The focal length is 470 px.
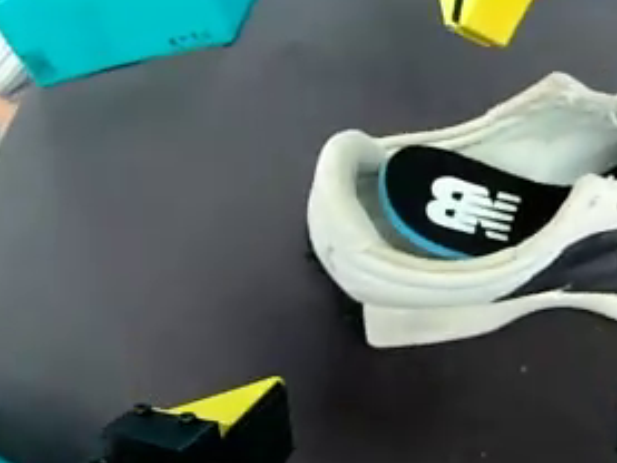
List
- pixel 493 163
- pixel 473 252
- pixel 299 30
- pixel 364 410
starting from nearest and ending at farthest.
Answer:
pixel 473 252 → pixel 493 163 → pixel 364 410 → pixel 299 30

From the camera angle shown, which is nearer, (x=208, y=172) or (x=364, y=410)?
(x=364, y=410)

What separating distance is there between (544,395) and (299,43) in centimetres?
34.9

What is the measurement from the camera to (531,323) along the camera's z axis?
241mm

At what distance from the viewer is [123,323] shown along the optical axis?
1.061 feet

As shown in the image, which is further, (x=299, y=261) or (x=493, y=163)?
(x=299, y=261)

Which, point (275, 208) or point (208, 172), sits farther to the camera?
point (208, 172)

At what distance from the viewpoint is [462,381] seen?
239mm

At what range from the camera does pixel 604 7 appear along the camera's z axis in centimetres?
33.8

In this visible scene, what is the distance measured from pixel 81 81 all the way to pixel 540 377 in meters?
0.546

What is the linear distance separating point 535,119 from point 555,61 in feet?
0.572

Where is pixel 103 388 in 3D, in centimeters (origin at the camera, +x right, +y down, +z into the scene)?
(-15.5, 10.9, 30.6)

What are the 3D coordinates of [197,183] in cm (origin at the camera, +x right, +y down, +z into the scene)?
(-8.8, -3.5, 36.2)

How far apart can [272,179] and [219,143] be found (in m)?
0.066

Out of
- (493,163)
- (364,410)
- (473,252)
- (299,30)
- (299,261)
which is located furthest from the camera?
(299,30)

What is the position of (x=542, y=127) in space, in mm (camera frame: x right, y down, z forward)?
(110, -50, 201)

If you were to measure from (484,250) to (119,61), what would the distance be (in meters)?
0.451

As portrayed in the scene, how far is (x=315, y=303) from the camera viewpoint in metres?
0.287

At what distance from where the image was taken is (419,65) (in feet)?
1.166

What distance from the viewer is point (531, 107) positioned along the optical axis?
7.59 inches

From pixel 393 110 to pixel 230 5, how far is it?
0.213m

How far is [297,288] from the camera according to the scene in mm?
296

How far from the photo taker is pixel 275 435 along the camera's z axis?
0.103 metres
